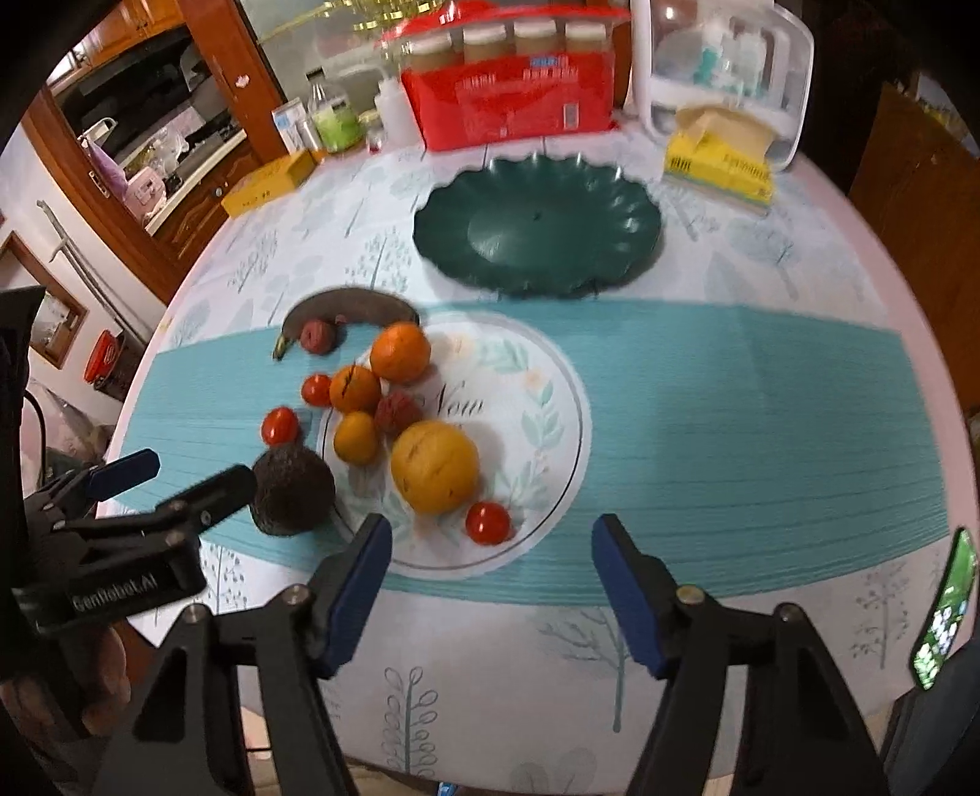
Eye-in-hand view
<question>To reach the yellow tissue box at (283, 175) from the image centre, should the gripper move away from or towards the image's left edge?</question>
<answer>Towards</answer>
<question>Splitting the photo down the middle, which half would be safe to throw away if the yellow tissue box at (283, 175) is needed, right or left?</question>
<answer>Right</answer>
